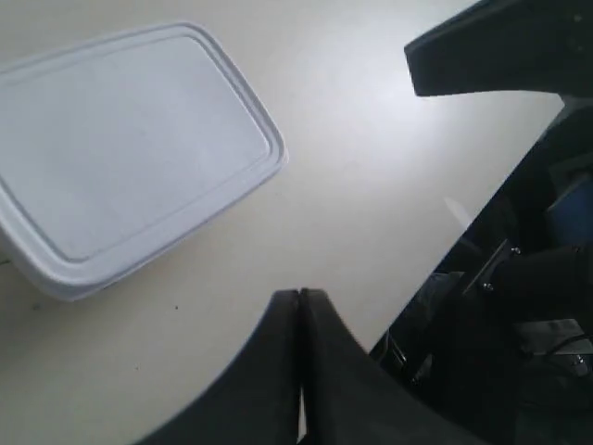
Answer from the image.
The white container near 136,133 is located 20.7 centimetres from the end effector's fingertips.
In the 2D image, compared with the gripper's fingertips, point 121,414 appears lower.
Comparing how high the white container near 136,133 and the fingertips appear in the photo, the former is higher.
